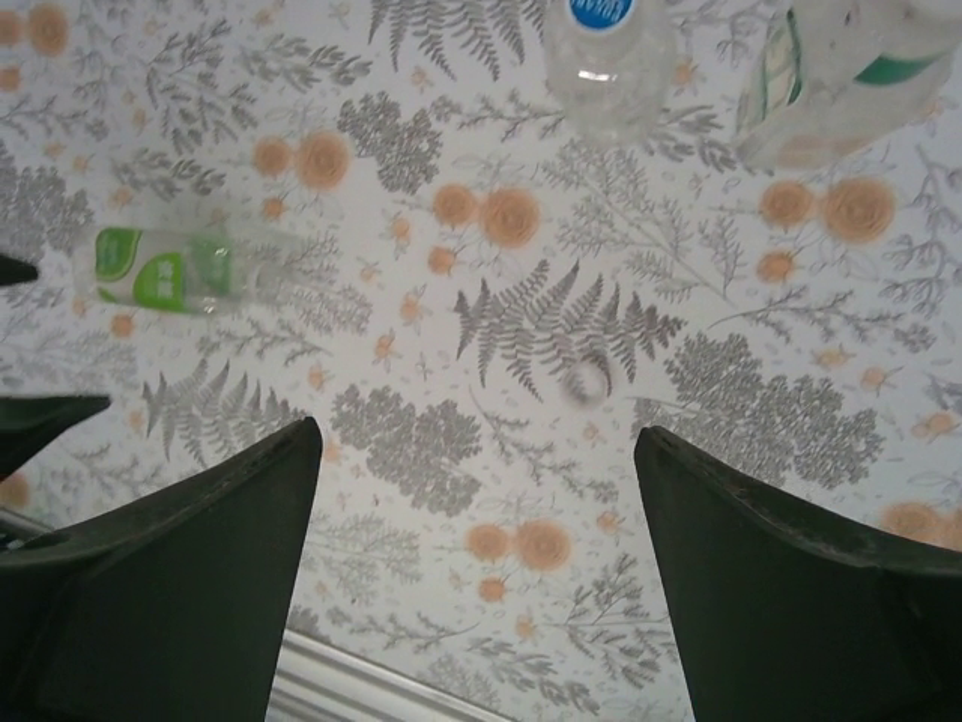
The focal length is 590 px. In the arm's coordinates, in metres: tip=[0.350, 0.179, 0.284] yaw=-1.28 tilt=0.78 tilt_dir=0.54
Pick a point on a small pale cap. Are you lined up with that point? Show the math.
Small pale cap: at (586, 381)
Where the gripper would land if it went straight down: (575, 341)
Error right in the picture ≈ 0.008 m
Error up in the picture ≈ -0.028 m
Picture right, in the arm's axes = (cos(yaw), sin(yaw)) = (cos(-1.28), sin(-1.28)) = (0.287, -0.958)
Picture up, in the arm's axes = (-sin(yaw), cos(yaw)) = (0.958, 0.287)
Move = error right × picture right + error up × picture up = 0.008 × (0.287, -0.958) + (-0.028) × (0.958, 0.287) = (-0.025, -0.016) m
Target = tip + move = (0.350, 0.179) + (-0.025, -0.016) = (0.325, 0.163) m
Length of the move = √((-0.025)² + (-0.016)²) = 0.030 m
Lined up (within 0.02 m)? 0.030 ≥ 0.02, so no
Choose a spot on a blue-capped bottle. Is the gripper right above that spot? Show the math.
Blue-capped bottle: at (602, 45)
Where the gripper would land if it went straight down: (575, 341)
Error right in the picture ≈ 0.022 m
Error up in the picture ≈ 0.135 m
Picture right, in the arm's axes = (cos(yaw), sin(yaw)) = (cos(-1.28), sin(-1.28)) = (0.287, -0.958)
Picture up, in the arm's axes = (-sin(yaw), cos(yaw)) = (0.958, 0.287)
Move = error right × picture right + error up × picture up = 0.022 × (0.287, -0.958) + 0.135 × (0.958, 0.287) = (0.136, 0.018) m
Target = tip + move = (0.350, 0.179) + (0.136, 0.018) = (0.486, 0.197) m
Length of the move = √(0.136² + 0.018²) = 0.137 m
Lined up (within 0.02 m)? 0.137 ≥ 0.02, so no
